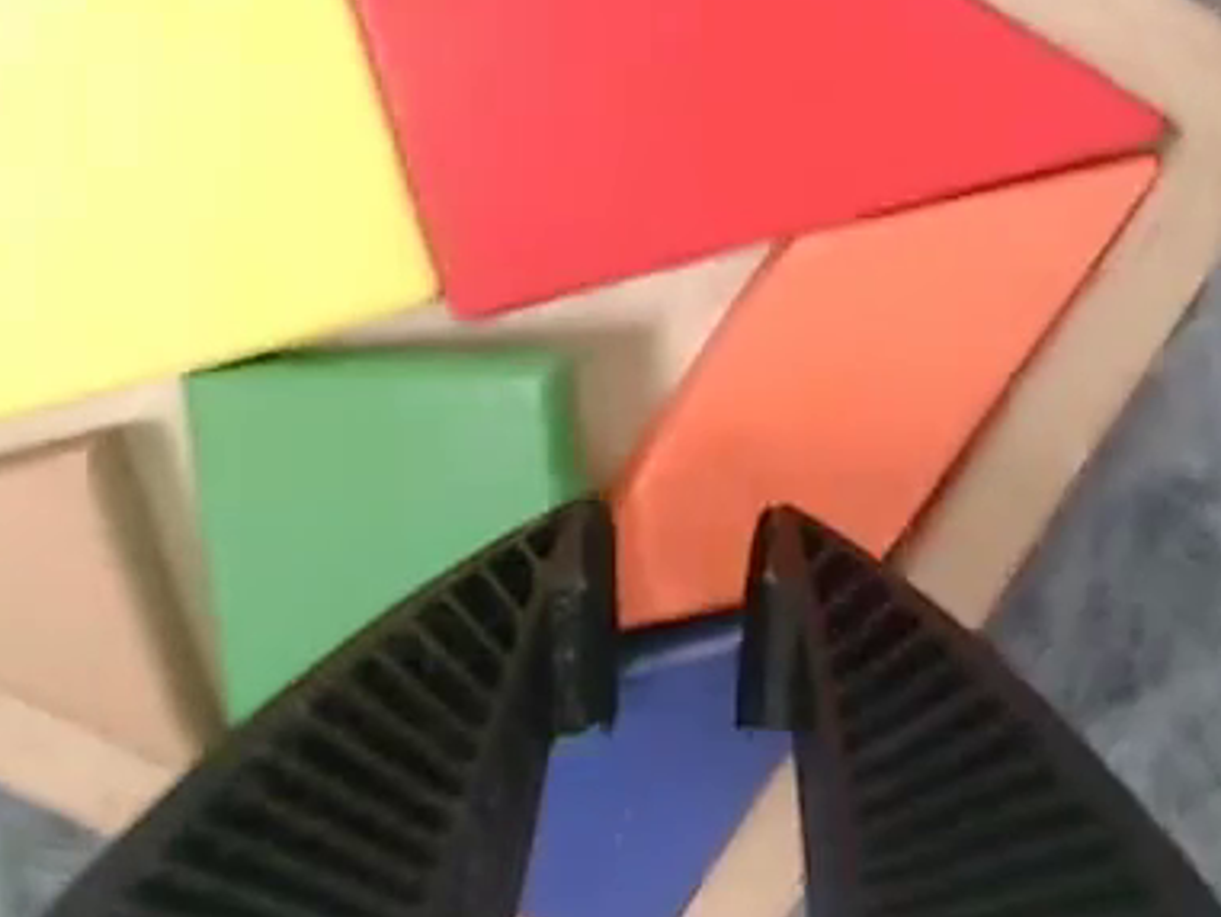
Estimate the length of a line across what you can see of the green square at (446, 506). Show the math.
True size ~ 3.6 cm
Opposite edges: (202, 548), (587, 483)
Apparent size = sqrt((587 - 202)**2 + (548 - 483)**2) = 390 px
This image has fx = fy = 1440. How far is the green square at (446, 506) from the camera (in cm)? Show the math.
Distance = focal length * true size / apparent size = 1440 * 3.6 / 390 = 13.3 cm
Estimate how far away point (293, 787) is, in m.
0.093
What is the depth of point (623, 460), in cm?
14.4
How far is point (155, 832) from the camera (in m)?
0.088
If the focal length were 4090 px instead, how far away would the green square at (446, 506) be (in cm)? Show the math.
Distance = focal length * true size / apparent size = 4090 * 3.6 / 390 = 37.8 cm
